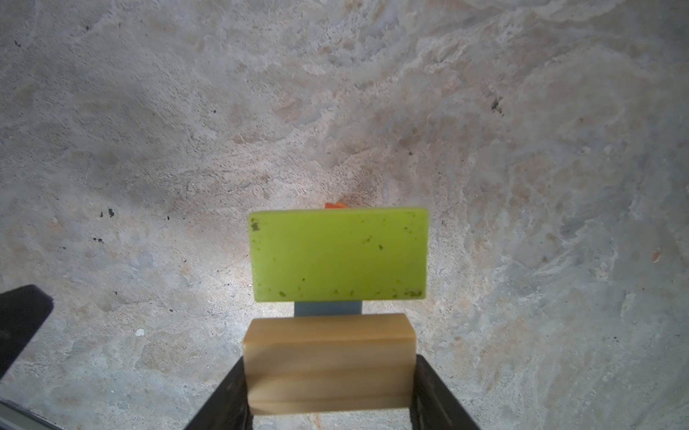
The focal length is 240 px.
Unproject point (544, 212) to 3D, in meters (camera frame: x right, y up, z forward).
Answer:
(0.172, 0.015, 0.194)

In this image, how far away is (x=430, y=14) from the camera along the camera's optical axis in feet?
0.578

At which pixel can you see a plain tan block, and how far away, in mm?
(330, 363), 82 mm

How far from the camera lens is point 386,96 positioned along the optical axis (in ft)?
0.608

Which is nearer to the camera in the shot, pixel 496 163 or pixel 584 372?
pixel 496 163

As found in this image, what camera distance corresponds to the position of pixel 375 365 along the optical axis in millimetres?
83

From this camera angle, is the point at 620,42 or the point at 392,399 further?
the point at 620,42

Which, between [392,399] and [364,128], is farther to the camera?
[364,128]

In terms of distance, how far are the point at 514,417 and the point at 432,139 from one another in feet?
0.807

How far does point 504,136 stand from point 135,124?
0.957 feet

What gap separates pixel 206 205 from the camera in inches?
7.95

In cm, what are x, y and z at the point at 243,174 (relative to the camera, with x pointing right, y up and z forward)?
(-7.3, 4.4, 19.7)

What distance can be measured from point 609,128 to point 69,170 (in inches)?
16.89

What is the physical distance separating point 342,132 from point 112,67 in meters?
0.185

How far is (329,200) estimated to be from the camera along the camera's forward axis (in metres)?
0.198

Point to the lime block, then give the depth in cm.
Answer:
[337, 254], 8.1 cm

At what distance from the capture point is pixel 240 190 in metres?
0.199

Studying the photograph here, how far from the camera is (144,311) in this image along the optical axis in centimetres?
21.7

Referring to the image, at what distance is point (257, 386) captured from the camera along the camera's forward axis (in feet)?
0.270
